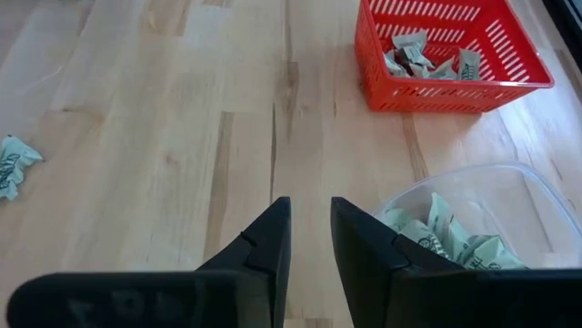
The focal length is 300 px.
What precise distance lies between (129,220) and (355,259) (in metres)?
0.173

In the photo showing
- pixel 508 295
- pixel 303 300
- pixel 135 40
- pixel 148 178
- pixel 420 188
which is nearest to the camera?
pixel 508 295

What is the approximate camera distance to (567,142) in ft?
0.952

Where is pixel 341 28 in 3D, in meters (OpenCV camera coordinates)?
(0.056, -0.141, 0.314)

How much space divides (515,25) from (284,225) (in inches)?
12.48

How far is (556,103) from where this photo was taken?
31.3 cm

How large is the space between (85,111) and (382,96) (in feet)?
0.778

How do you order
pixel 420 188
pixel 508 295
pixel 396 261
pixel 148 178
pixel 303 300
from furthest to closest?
pixel 420 188
pixel 148 178
pixel 303 300
pixel 396 261
pixel 508 295

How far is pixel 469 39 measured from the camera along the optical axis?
0.312 meters

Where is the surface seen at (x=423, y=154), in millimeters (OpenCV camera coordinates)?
(118, -7, 260)

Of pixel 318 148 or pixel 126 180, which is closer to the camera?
pixel 126 180

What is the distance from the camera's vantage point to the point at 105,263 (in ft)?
0.612

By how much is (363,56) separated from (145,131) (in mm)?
200

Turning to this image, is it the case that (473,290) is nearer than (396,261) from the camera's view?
Yes

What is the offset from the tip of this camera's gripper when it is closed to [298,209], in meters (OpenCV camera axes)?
(-0.003, 0.016, 0.112)

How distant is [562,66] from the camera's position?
34.1 centimetres

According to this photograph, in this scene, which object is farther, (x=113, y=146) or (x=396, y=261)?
(x=113, y=146)

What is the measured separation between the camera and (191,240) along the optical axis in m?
0.201

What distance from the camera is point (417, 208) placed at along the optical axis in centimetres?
23.1

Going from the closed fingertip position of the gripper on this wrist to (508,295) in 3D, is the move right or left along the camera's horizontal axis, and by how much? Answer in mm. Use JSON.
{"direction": "right", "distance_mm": 16}

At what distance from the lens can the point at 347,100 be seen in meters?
0.273

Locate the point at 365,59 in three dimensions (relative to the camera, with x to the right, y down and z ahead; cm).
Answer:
(6.9, -9.3, 26.9)

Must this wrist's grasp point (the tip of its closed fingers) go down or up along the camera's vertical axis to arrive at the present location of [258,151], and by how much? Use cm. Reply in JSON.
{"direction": "up", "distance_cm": 2.7}

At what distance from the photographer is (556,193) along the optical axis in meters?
0.262

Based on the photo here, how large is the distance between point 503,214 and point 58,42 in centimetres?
40.4

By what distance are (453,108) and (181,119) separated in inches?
9.52

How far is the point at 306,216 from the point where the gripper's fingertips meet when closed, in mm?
113
